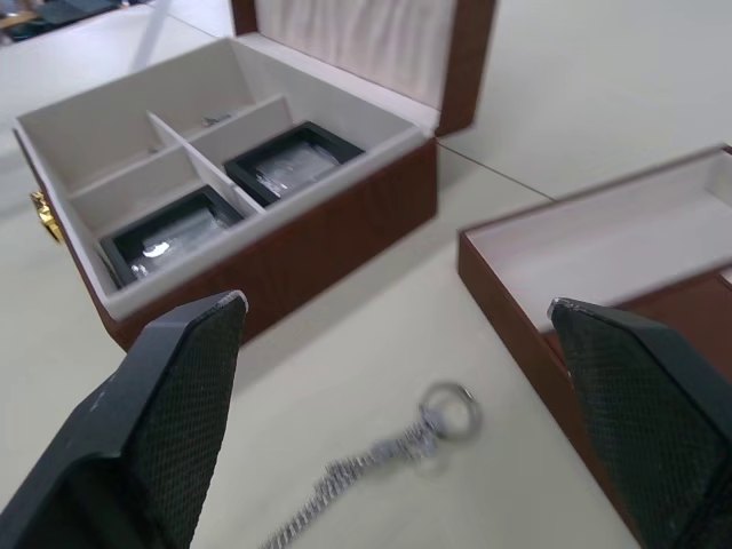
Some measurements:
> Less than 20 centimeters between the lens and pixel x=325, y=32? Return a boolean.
False
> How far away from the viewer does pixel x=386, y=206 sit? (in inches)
9.0 inches.
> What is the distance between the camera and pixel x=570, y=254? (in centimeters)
21.8 centimeters.
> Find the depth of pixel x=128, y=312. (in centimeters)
16.8 centimeters.
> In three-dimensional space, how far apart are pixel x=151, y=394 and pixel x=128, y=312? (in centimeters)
12.3 centimeters.
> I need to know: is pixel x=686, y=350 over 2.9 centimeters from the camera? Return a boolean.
True
